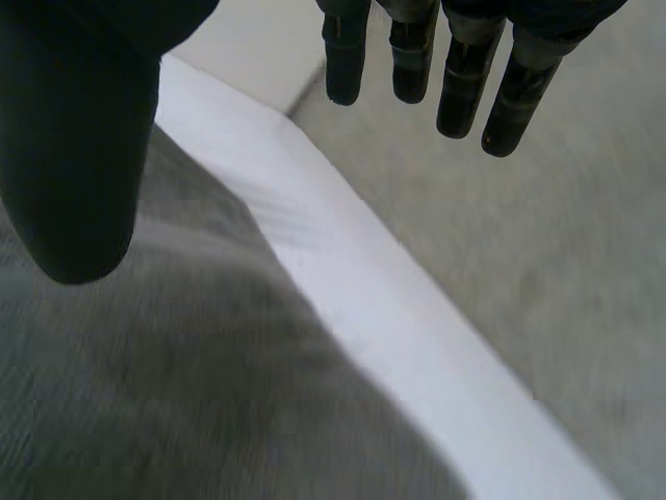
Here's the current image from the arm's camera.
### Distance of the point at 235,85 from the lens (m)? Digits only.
0.776

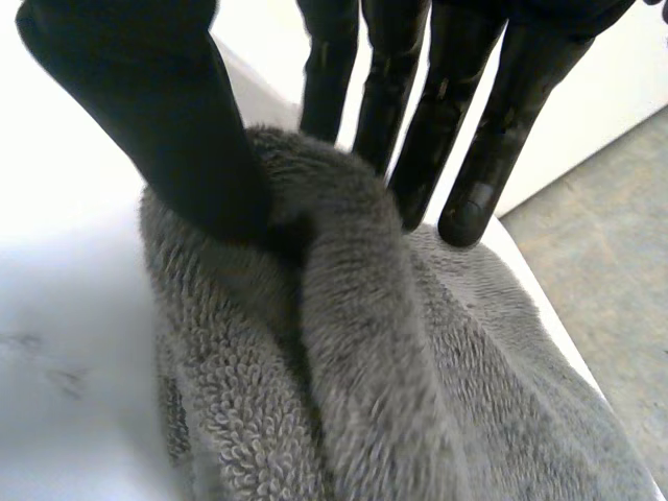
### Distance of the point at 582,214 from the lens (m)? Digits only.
0.727

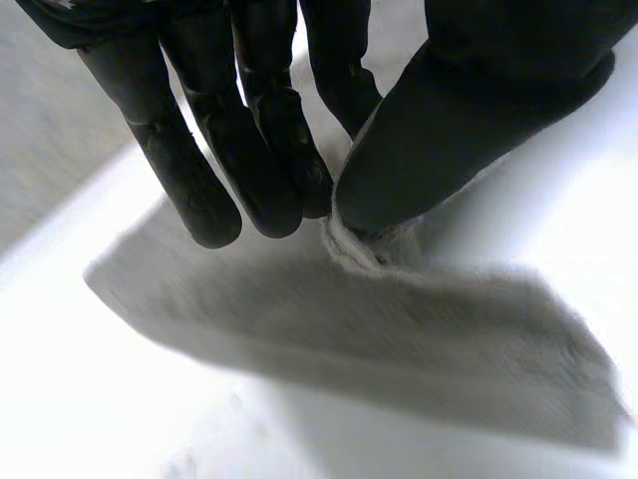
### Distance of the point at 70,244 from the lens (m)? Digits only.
0.459

